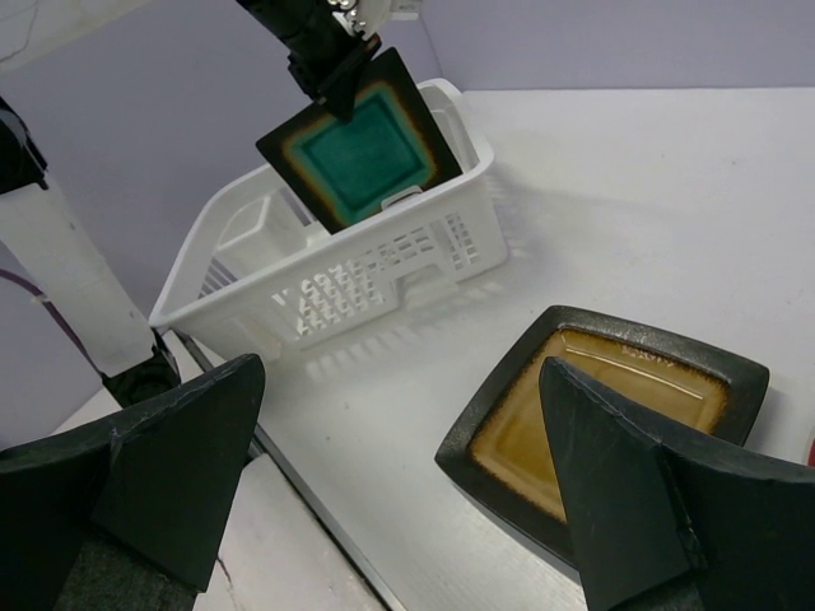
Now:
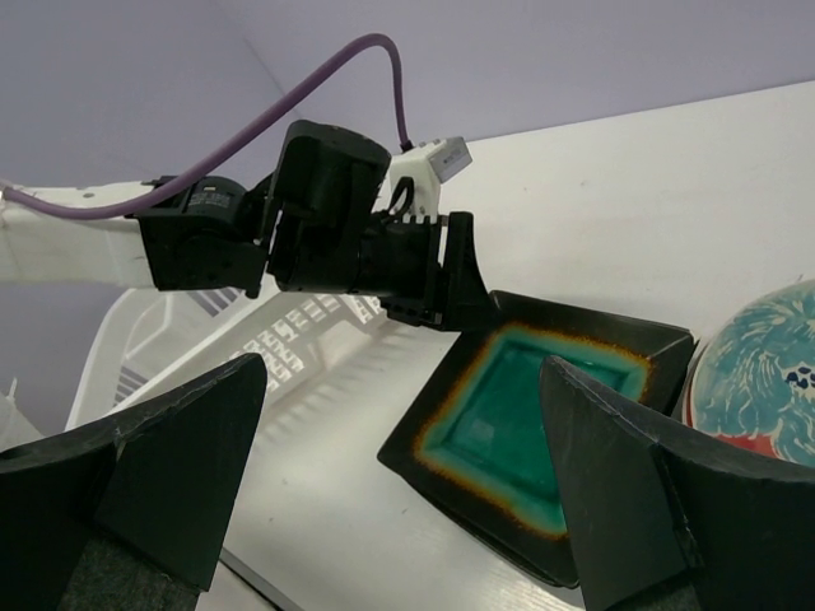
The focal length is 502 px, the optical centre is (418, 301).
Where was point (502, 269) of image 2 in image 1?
[617, 240]
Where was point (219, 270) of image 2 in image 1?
moved
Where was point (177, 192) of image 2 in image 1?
moved
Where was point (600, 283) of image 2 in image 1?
[729, 284]
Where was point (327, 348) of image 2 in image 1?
[410, 288]
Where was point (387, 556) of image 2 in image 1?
[433, 512]
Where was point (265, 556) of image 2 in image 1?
[315, 475]
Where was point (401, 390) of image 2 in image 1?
[479, 347]
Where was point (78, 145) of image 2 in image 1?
[203, 28]
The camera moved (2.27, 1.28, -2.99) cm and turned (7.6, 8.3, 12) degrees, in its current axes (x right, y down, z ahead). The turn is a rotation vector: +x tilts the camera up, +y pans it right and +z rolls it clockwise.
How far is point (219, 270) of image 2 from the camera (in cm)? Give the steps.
Same point in image 1: it moved, so can't triangulate
Depth ≈ 32.9 cm
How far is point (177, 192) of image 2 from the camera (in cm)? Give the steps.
Same point in image 1: it moved, so can't triangulate
Depth ≈ 31.9 cm
